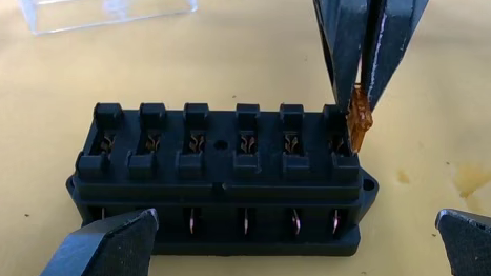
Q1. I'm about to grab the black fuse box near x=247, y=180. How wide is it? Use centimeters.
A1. 5

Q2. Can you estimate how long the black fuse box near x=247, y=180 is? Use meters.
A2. 0.11

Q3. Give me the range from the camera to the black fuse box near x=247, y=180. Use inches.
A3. 5

